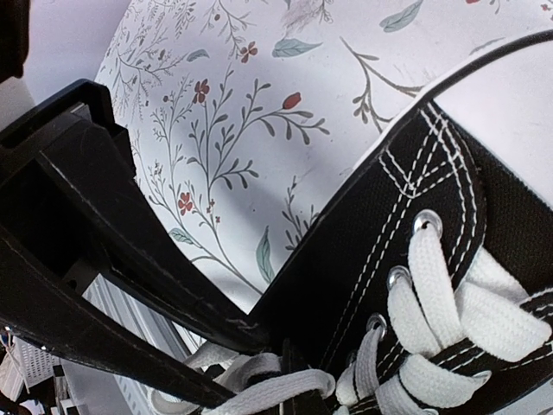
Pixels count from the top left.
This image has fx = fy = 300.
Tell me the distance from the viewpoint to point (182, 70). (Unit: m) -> It's about 0.208 m away.
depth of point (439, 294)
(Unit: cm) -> Close to 6.0 cm.
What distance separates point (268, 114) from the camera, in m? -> Its depth is about 0.148 m.
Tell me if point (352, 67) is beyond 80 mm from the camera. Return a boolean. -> true
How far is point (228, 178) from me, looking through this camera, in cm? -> It's roughly 16.2 cm from the lens.
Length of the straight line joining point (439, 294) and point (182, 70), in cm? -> Estimated: 22.6 cm.
